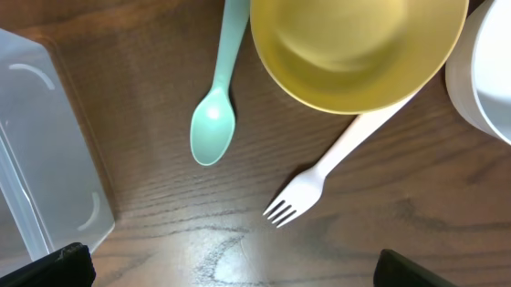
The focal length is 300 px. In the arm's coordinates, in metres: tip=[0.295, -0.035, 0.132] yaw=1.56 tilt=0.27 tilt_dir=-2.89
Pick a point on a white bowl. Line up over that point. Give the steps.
White bowl: at (485, 59)
Going straight down, the gripper lands at: (242, 176)
Gap right in the picture ≈ 0.169 m
Gap up in the picture ≈ 0.089 m
Picture right, in the arm's axes = (cos(yaw), sin(yaw)) = (cos(1.56), sin(1.56)) = (0.011, 1.000)
Picture up, in the arm's axes = (-sin(yaw), cos(yaw)) = (-1.000, 0.011)
Move = gap right × picture right + gap up × picture up = 0.169 × (0.011, 1.000) + 0.089 × (-1.000, 0.011) = (-0.087, 0.170) m
Goal = tip + move = (0.295, -0.035) + (-0.087, 0.170) = (0.208, 0.135) m
Distance to move = √((-0.087)² + 0.170²) = 0.191 m
Lined up to begin with (within 0.02 m)? 0.191 ≥ 0.02, so no
